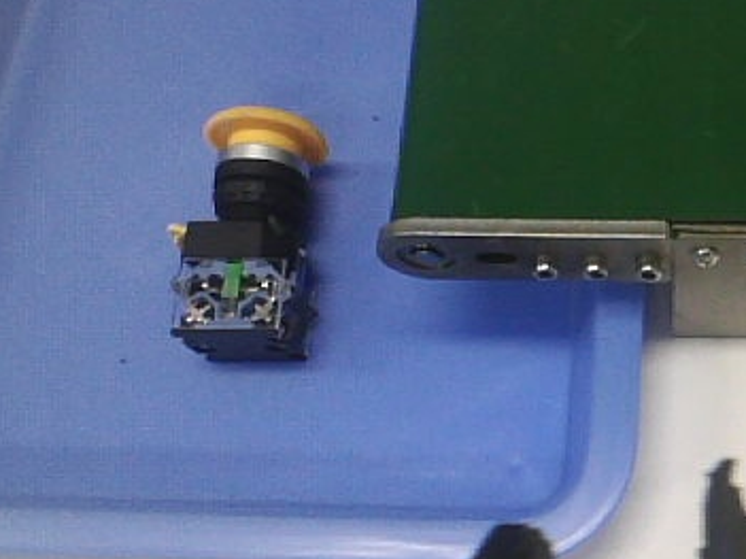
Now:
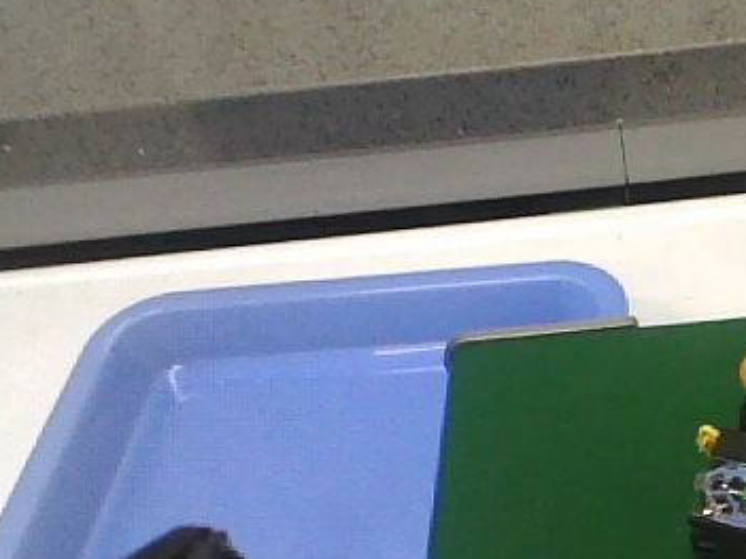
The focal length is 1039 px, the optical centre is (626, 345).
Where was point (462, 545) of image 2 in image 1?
[449, 70]
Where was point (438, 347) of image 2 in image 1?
out of view
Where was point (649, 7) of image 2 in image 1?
out of view
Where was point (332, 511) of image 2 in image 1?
[299, 19]
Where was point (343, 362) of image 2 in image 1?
out of view
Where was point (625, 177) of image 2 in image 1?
out of view
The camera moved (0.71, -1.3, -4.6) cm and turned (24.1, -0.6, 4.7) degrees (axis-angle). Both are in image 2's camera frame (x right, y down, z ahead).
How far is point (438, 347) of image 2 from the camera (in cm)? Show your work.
Same point in image 1: out of view, so can't triangulate
Depth ≈ 51.9 cm
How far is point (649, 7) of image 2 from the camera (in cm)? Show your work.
Same point in image 1: out of view, so can't triangulate
Depth ≈ 56.1 cm
